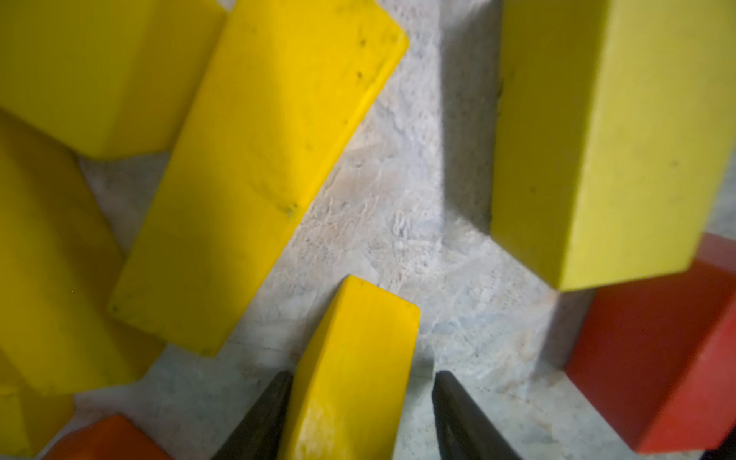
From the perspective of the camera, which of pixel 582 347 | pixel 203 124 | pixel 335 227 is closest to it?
pixel 203 124

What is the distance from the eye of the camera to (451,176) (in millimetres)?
75

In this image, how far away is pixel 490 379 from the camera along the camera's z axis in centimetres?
10.6

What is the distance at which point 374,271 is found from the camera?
3.34 inches

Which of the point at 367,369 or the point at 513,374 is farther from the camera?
the point at 513,374

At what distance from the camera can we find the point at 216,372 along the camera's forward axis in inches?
3.76

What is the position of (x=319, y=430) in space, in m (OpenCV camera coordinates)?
(-0.011, 0.048, 0.066)

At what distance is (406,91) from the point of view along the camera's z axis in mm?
67

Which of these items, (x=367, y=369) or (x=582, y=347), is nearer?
(x=367, y=369)

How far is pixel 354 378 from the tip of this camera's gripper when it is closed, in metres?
0.026

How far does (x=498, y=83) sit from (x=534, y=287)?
2.56 inches

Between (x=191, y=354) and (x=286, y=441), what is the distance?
0.161ft

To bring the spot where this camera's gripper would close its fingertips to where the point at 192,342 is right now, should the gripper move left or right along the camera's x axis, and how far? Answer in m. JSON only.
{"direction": "left", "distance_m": 0.048}

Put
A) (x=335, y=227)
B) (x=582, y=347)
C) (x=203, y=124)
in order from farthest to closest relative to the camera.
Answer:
1. (x=582, y=347)
2. (x=335, y=227)
3. (x=203, y=124)

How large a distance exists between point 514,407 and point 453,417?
58 millimetres

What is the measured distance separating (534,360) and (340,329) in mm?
84

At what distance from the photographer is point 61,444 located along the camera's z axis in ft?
0.287

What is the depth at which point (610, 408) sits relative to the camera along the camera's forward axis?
0.090 m

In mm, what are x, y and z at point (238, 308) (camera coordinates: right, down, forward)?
(-34, 19, 70)

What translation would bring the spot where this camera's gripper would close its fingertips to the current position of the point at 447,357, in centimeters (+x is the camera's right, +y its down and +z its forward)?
(3.2, -0.5, 0.5)

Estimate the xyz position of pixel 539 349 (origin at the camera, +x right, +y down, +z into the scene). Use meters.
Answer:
(0.069, 0.043, 0.102)

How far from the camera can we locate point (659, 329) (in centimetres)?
7.7

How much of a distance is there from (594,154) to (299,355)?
9.8cm

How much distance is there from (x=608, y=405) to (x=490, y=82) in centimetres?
11.0

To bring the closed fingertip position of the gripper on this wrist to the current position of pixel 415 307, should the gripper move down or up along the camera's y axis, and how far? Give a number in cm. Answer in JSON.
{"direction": "up", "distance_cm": 2.7}

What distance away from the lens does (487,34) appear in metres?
0.063
